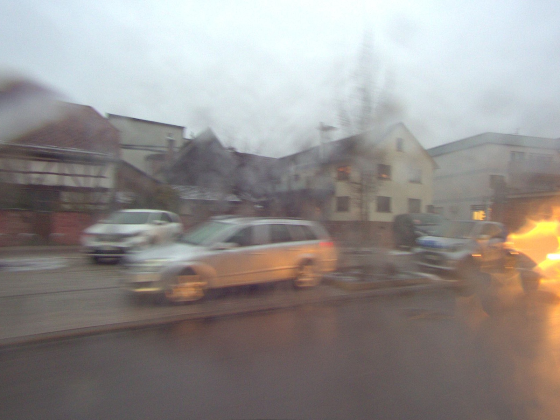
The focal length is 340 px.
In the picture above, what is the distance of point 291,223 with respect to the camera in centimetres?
747

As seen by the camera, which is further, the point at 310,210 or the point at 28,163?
the point at 310,210

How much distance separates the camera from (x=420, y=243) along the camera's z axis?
33.6 feet

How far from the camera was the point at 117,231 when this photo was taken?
32.2 ft

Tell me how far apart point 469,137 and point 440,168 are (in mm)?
5283

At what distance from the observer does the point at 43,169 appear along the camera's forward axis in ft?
77.2

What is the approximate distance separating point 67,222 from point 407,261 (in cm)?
1750

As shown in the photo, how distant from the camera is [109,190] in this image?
25626mm

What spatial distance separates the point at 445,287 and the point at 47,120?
28.7 metres

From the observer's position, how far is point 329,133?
354 inches

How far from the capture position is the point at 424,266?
1002cm

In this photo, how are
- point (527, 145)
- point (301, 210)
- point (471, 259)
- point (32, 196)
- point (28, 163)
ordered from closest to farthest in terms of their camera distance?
point (471, 259), point (32, 196), point (28, 163), point (301, 210), point (527, 145)

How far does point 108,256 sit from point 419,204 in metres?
29.2

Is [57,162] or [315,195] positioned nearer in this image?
[57,162]

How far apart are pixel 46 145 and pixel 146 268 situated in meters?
23.4

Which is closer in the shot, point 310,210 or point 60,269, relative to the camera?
point 60,269

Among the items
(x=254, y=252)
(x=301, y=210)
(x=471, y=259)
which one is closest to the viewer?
(x=254, y=252)

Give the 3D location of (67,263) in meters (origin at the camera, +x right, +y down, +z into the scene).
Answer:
(-6.09, 1.48, 9.67)

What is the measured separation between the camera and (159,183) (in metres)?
27.5

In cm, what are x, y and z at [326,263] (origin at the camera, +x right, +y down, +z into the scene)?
(105, 117, 787)

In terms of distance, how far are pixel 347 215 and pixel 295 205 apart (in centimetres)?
580

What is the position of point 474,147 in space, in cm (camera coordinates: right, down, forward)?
(2088, -638, 3777)

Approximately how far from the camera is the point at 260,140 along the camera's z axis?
24365 mm
